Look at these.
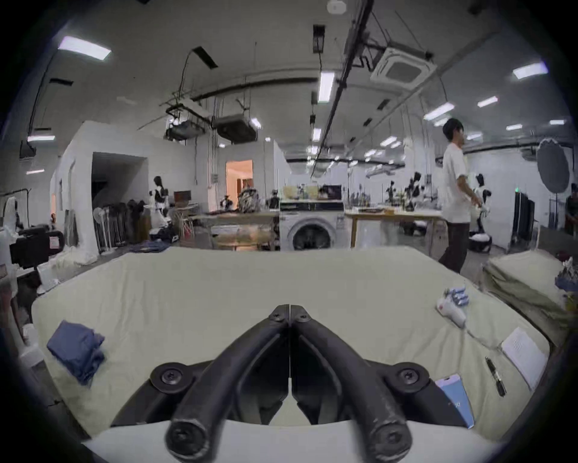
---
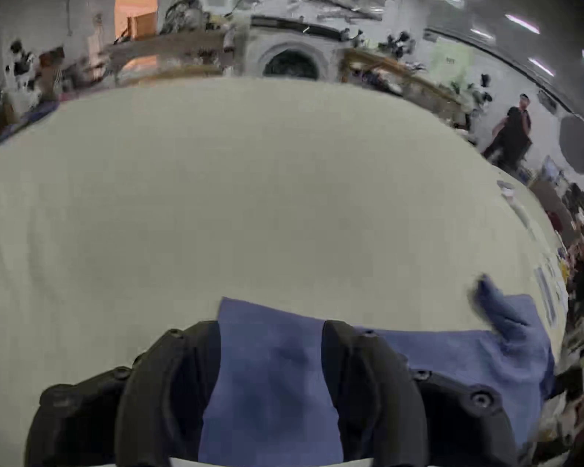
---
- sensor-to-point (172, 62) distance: 1.08 m
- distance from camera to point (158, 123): 0.29 m
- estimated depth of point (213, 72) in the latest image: 1.06 m
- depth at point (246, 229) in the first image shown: 2.31 m
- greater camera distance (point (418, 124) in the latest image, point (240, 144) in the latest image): point (418, 124) in the latest image
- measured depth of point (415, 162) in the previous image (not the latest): 4.97 m
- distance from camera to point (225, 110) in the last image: 0.36 m
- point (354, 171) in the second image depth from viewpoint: 0.31 m
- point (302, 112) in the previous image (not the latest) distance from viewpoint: 7.32 m
